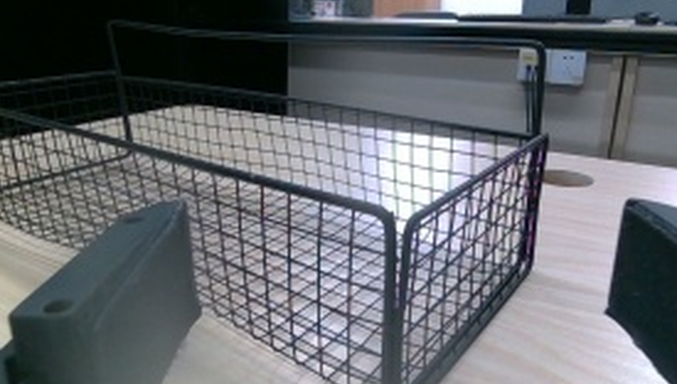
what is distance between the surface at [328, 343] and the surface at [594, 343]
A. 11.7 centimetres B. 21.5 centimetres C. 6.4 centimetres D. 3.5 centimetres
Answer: A
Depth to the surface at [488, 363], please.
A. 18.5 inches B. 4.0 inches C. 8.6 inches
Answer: C
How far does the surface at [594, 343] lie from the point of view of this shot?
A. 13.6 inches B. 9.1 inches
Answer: B
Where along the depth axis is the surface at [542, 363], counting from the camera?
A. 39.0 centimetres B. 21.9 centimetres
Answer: B
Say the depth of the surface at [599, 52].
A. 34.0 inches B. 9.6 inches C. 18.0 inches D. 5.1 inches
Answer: A
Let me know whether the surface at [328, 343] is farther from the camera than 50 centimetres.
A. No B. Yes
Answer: A
